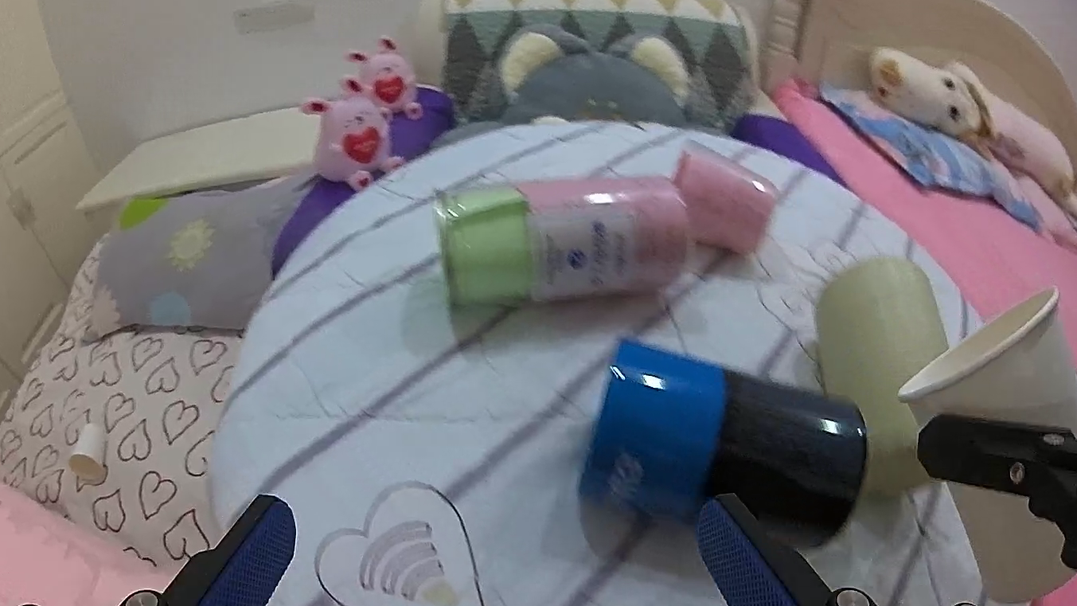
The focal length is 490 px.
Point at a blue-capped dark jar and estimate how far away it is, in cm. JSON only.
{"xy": [719, 440], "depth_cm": 14.9}
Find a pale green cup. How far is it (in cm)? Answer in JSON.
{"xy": [883, 353], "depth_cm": 17.0}
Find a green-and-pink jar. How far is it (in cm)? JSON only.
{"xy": [560, 241], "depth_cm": 23.0}
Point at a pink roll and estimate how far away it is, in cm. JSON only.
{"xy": [723, 201], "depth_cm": 26.9}
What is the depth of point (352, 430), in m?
0.220
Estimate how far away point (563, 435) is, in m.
0.216
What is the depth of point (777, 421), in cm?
14.9
